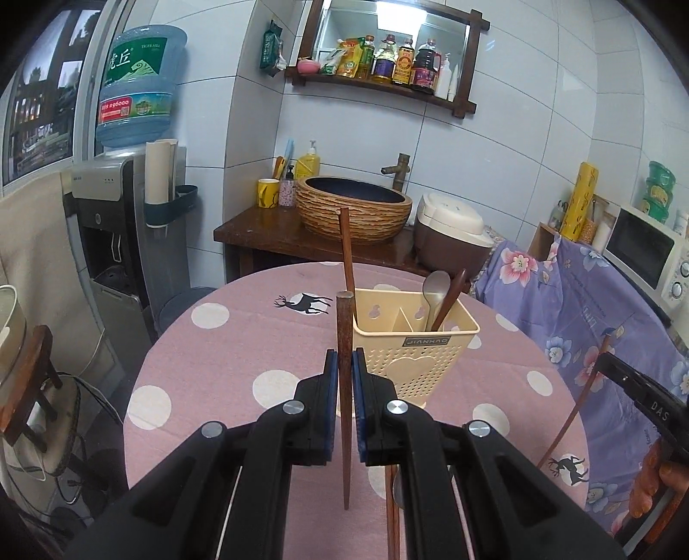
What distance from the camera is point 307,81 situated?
2.738ft

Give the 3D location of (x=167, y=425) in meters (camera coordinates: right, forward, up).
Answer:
(-0.218, 0.239, -0.168)

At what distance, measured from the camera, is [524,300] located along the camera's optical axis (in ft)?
2.182

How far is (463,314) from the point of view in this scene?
28.7 cm

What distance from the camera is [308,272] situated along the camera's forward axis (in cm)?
60.7

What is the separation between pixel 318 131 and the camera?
37.63 inches

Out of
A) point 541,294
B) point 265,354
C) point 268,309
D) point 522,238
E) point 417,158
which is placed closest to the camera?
point 265,354

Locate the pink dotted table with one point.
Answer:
(224, 362)

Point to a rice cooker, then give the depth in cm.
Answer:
[452, 232], 62.6 cm

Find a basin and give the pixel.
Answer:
(353, 211)

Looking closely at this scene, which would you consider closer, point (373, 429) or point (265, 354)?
point (373, 429)

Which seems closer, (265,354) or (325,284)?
(265,354)

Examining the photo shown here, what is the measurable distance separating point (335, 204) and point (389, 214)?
15.8 centimetres

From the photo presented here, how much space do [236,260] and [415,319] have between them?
2.570ft

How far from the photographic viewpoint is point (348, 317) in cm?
10.8

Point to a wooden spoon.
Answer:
[450, 297]

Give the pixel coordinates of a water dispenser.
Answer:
[112, 224]

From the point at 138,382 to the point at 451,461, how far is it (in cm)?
39.2

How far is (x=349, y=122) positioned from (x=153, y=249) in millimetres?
869

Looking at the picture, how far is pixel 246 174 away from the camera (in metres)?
0.838

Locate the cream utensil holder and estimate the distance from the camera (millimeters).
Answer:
(413,344), 247 millimeters

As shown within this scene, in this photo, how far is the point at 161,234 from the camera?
61.5cm

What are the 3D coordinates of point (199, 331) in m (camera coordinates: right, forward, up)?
(-0.240, 0.384, -0.070)
